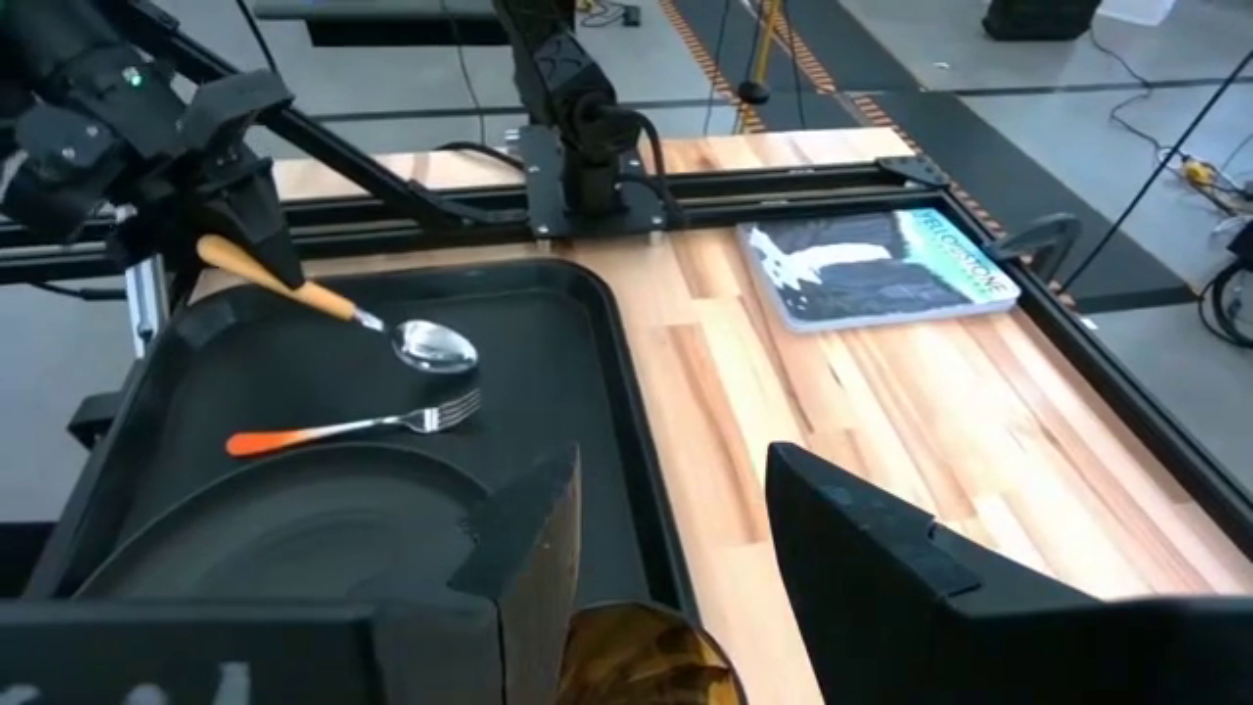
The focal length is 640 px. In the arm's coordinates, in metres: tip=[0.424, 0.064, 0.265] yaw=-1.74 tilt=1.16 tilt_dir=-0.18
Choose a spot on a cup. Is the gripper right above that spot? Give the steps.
Cup: at (637, 664)
Where the gripper would land: below the picture
Error right in the picture ≈ 0.001 m
Error up in the picture ≈ 0.039 m
Picture right, in the arm's axes = (cos(yaw), sin(yaw)) = (cos(-1.74), sin(-1.74)) = (-0.168, -0.986)
Picture up, in the arm's axes = (-sin(yaw), cos(yaw)) = (0.986, -0.168)
Move = error right × picture right + error up × picture up = 0.001 × (-0.168, -0.986) + 0.039 × (0.986, -0.168) = (0.038, -0.008) m
Target = tip + move = (0.424, 0.064) + (0.038, -0.008) = (0.462, 0.056) m
Length of the move = √(0.038² + (-0.008)²) = 0.039 m
Lined up (within 0.02 m)? 0.039 ≥ 0.02, so no
